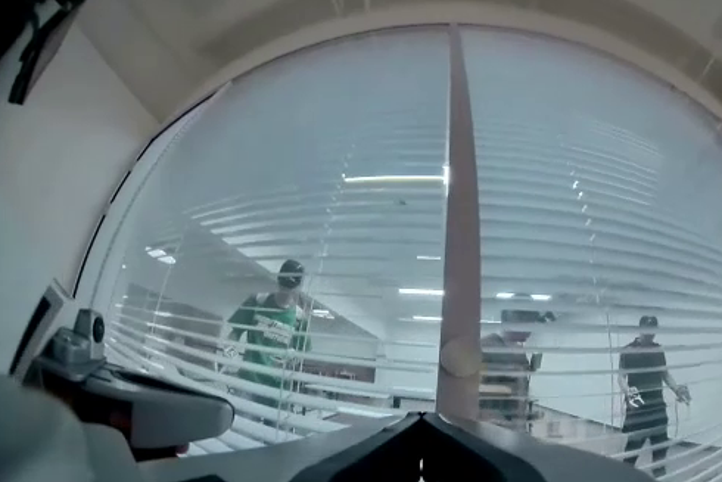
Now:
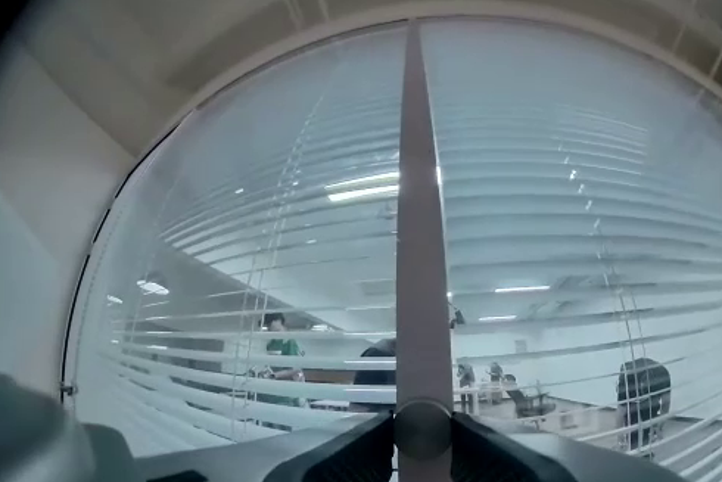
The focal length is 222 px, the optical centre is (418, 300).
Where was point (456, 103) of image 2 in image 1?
[492, 128]
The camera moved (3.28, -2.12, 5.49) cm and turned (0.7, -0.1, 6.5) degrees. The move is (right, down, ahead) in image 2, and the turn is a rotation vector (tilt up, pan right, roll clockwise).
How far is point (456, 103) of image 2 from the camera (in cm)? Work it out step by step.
Same point in image 1: (492, 128)
Lens distortion: too large to triangulate
Estimated depth ≈ 20.7 cm
